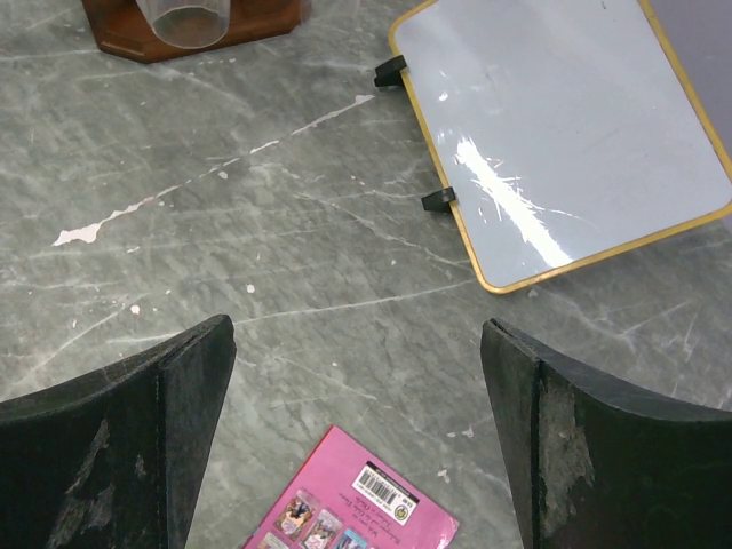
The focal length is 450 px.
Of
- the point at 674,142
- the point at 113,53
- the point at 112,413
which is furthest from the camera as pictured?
the point at 113,53

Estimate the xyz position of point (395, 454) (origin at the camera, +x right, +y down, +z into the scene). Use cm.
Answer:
(1.7, 15.3, 37.5)

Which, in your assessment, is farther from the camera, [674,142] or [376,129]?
[376,129]

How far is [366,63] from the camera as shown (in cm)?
47.8

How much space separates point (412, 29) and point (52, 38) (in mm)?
347

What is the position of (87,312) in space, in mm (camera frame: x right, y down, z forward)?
(-234, 34, 363)

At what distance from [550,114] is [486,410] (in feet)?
0.875

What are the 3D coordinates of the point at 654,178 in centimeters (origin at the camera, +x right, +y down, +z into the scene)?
(22.5, -7.4, 35.8)

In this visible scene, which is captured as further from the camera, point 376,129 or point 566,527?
point 376,129

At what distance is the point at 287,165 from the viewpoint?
16.93 inches

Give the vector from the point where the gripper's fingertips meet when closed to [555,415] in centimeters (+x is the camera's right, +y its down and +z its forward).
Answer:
(4.1, 1.3, -5.6)

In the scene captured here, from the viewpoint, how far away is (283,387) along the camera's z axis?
0.374 metres

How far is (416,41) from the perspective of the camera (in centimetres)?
44.6

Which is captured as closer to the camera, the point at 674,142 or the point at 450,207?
the point at 674,142

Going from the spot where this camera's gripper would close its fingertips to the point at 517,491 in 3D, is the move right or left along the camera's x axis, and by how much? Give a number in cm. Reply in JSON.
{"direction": "right", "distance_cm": 4.0}

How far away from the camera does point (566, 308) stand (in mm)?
440

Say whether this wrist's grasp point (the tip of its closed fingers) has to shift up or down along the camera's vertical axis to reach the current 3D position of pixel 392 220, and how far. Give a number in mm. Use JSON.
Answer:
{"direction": "up", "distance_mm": 66}

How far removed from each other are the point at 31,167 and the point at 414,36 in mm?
374

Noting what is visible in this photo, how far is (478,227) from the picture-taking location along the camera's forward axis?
1.345 feet

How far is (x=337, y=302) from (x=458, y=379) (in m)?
0.127

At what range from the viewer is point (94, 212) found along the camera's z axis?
1.268ft

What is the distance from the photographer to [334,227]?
0.421m

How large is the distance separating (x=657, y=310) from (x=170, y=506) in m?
0.490

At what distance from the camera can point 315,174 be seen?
0.432 meters

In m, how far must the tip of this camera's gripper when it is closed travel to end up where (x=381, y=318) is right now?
0.257

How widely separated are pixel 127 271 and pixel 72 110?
0.544ft

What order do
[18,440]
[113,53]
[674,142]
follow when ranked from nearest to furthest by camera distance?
[18,440] → [674,142] → [113,53]
